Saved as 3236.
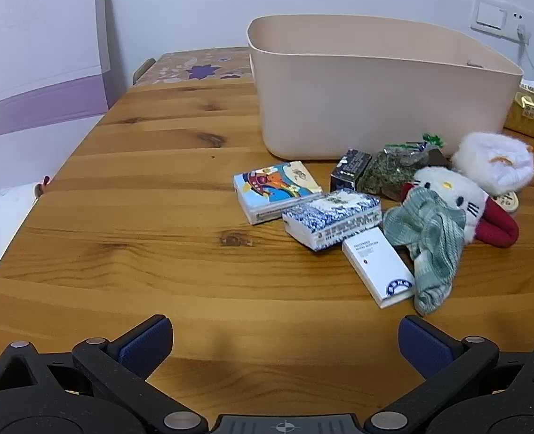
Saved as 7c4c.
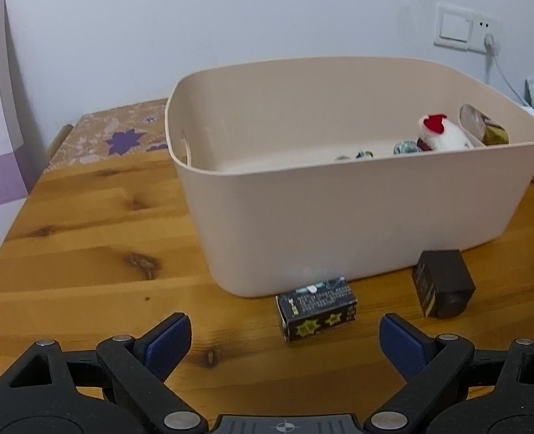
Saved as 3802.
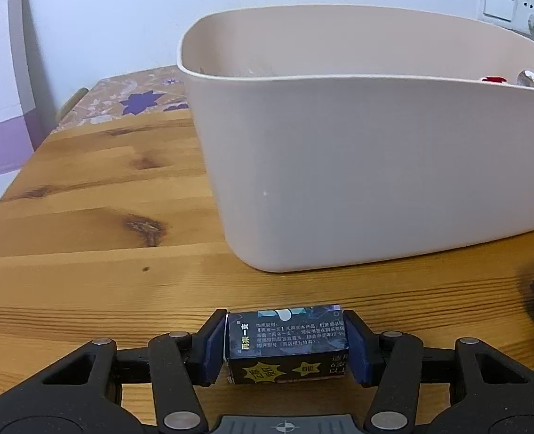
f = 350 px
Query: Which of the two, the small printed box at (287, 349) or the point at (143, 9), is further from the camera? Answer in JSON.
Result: {"result": "point at (143, 9)"}
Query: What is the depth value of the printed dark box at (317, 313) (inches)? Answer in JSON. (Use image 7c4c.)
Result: {"result_in": 8.6}
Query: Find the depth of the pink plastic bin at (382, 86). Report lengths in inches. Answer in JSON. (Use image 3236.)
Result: {"result_in": 11.1}
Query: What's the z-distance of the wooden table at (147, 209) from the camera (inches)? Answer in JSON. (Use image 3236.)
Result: {"result_in": 12.5}
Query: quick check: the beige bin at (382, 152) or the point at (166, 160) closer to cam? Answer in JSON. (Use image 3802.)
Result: {"result": "beige bin at (382, 152)"}
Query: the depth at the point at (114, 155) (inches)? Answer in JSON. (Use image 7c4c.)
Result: {"result_in": 17.4}
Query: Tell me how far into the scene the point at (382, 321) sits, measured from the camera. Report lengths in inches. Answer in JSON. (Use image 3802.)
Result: {"result_in": 6.8}
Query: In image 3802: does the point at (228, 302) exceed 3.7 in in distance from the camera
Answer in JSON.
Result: {"result": true}
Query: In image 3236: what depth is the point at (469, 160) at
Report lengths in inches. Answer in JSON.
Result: {"result_in": 11.0}
